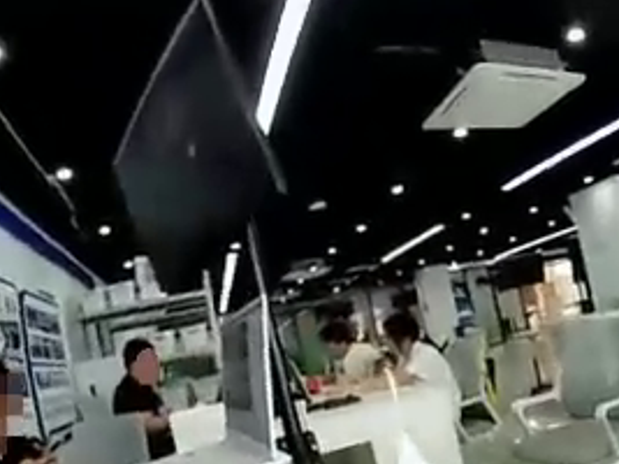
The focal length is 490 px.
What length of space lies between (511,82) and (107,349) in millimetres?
4705

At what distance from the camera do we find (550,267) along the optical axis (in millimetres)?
5014

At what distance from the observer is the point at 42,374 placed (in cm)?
344.0

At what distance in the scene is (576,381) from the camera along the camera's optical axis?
1.993 metres

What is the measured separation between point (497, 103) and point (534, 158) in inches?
76.67

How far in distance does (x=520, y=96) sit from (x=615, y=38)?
3.027ft

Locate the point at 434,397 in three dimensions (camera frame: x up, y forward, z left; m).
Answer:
(-0.693, 1.915, -0.518)

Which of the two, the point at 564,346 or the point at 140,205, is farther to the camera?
the point at 564,346

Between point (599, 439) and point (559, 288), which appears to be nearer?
point (599, 439)

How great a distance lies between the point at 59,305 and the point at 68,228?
86.8 cm

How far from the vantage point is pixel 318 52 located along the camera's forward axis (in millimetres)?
3060

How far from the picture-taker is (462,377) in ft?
8.555

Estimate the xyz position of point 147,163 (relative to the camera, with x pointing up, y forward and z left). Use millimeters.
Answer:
(128, 836, 290)

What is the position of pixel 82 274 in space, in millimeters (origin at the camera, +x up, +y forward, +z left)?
(-395, 5327, 2696)

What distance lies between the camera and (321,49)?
9.998 feet

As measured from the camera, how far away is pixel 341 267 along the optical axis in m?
5.154

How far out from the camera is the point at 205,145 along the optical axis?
655 millimetres

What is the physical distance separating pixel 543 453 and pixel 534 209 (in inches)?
159.88

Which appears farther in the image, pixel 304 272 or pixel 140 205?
pixel 304 272

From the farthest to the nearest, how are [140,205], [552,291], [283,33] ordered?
[552,291]
[283,33]
[140,205]

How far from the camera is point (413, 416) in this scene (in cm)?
187.4

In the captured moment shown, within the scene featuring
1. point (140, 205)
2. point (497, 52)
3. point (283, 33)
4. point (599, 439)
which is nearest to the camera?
point (140, 205)

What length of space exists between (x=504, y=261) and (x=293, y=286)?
232.4 centimetres
